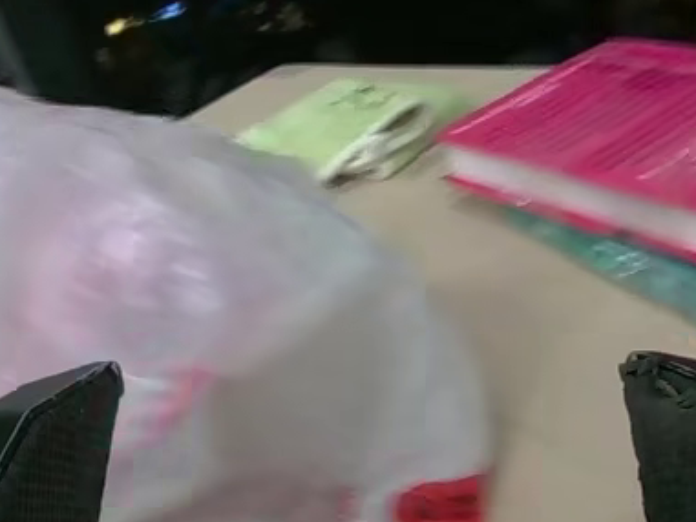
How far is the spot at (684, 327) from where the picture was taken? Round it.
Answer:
30 cm
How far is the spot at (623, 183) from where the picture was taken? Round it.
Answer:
33 cm
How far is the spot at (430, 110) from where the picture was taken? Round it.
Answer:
55 cm
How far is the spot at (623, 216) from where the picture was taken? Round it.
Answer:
33 cm
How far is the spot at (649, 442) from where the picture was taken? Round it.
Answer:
10 cm
